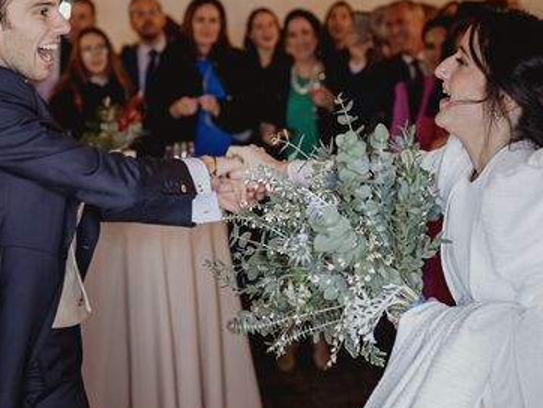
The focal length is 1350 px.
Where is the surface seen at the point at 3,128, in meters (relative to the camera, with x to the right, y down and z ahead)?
(-0.56, -0.16, 2.82)

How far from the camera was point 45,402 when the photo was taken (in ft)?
9.52

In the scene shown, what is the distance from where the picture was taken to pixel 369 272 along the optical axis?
2.49m

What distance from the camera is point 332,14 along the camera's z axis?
812 cm

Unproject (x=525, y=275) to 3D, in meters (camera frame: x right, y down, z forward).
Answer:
(0.45, 0.13, 2.38)

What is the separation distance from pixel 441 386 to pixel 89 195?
0.95 metres

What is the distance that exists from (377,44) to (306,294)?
4.97 meters

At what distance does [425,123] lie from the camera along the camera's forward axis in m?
5.31

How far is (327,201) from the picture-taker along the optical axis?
8.46 feet

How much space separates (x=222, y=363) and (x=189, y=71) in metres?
2.90

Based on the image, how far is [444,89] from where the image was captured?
110 inches

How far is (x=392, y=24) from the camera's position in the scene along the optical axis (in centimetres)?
701

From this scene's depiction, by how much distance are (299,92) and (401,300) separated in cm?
476

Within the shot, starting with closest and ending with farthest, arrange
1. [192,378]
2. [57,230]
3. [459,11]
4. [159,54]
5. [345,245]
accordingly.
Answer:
[345,245]
[57,230]
[192,378]
[459,11]
[159,54]

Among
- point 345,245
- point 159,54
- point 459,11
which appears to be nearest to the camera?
point 345,245

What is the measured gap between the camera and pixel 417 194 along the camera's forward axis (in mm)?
2567

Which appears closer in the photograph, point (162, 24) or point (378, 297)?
point (378, 297)

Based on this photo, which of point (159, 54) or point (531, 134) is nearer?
point (531, 134)

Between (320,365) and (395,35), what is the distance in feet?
5.73

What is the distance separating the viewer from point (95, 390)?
410cm

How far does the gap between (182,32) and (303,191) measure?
4640 mm

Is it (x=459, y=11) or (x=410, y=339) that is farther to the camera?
(x=459, y=11)

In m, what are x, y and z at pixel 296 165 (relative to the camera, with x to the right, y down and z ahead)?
(0.05, -0.08, 3.01)
